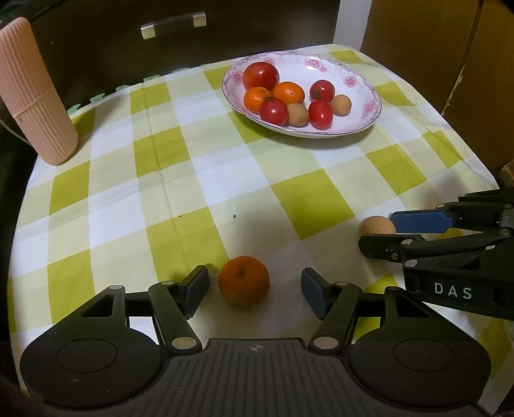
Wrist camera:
Q1. Not the length, the width: how wide is the small mandarin in centimeters?
A1. 3.2 centimeters

Q2. which one closer to camera, the small mandarin or the green-and-white checked tablecloth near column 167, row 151?
A2. The small mandarin

